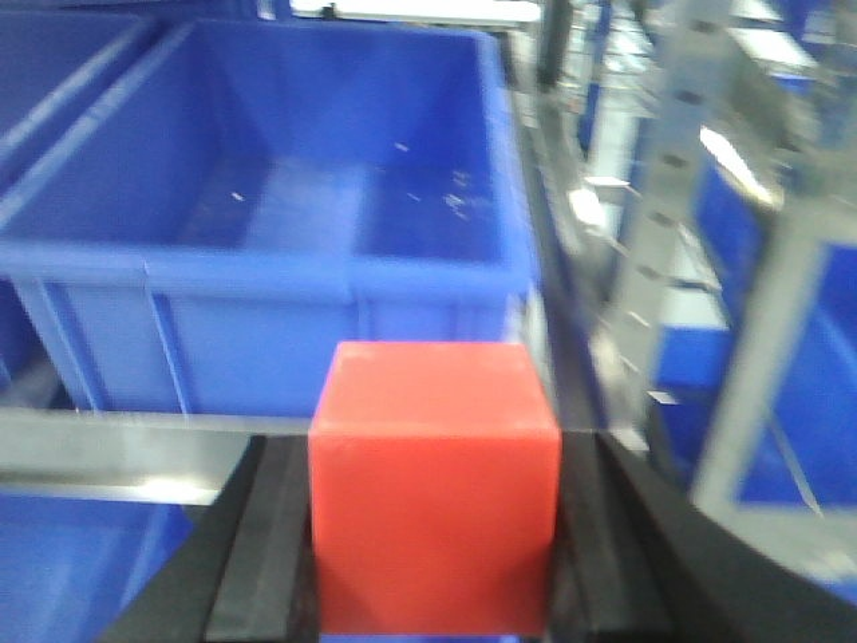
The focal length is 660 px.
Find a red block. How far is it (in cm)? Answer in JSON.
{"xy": [435, 436], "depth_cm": 8.3}
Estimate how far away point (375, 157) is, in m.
0.84
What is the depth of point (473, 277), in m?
0.42
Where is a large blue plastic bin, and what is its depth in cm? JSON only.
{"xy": [75, 556], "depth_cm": 88.5}
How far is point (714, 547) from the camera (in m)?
0.08
